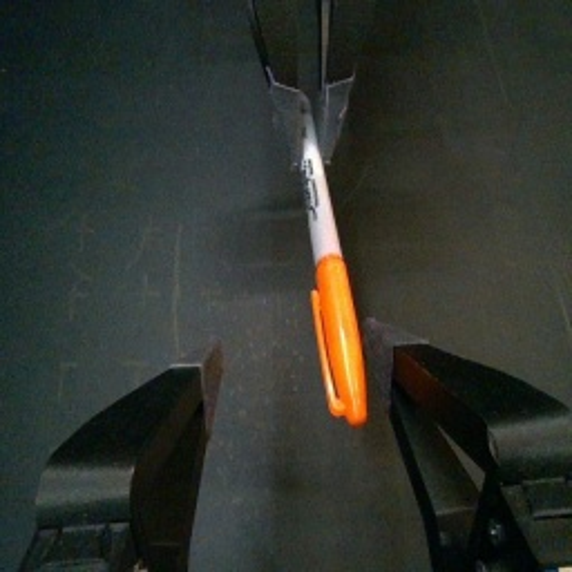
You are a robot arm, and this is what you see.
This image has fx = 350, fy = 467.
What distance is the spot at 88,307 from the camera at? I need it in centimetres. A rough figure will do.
22 cm
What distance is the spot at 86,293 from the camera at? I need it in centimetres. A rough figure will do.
22 cm
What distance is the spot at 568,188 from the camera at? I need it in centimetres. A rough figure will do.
24 cm
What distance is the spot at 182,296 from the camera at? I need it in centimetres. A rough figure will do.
22 cm
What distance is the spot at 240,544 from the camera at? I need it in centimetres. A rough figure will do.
18 cm
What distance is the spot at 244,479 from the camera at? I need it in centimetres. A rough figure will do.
19 cm
